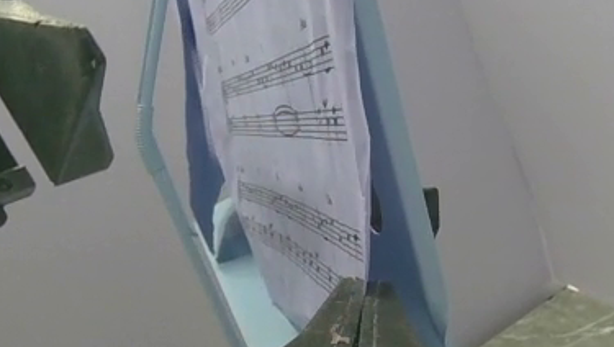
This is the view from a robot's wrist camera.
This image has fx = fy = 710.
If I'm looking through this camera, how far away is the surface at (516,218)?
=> 105.1 centimeters
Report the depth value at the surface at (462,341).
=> 103.5 centimeters
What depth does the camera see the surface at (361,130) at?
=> 14.6 centimeters
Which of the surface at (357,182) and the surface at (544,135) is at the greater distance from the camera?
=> The surface at (544,135)
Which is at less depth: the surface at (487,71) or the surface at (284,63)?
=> The surface at (284,63)
